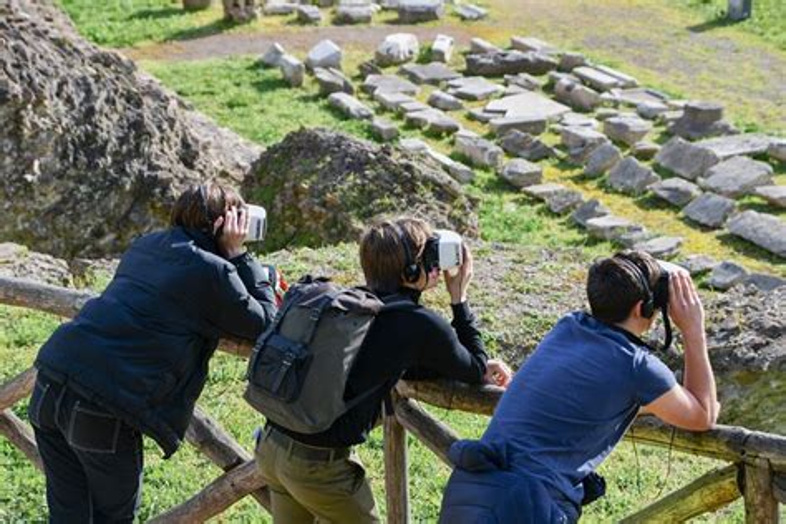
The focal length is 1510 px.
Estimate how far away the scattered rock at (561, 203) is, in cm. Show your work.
Endpoints: (548, 209), (581, 193)
Physical span: about 37.3 cm
Span in pixels = sqrt((581 - 548)^2 + (209 - 193)^2) = 37 px
Distance from the camera = focal length * physical span / span in pixels = 1510 * 37.3 / 37 = 1522.2 cm
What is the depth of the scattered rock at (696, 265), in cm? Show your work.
Endpoints: (674, 262), (717, 262)
Physical span: about 38.9 cm
Span in pixels = 717 - 674 = 43 px
Distance from the camera = focal length * physical span / span in pixels = 1510 * 38.9 / 43 = 1366.0 cm
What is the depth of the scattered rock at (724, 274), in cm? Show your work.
Endpoints: (707, 275), (747, 275)
Physical span: about 35.3 cm
Span in pixels = 747 - 707 = 40 px
Distance from the camera = focal length * physical span / span in pixels = 1510 * 35.3 / 40 = 1332.6 cm
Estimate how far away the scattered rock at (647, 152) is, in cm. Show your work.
Endpoints: (630, 148), (660, 148)
Physical span: about 34.2 cm
Span in pixels = 660 - 630 = 30 px
Distance from the camera = focal length * physical span / span in pixels = 1510 * 34.2 / 30 = 1721.4 cm
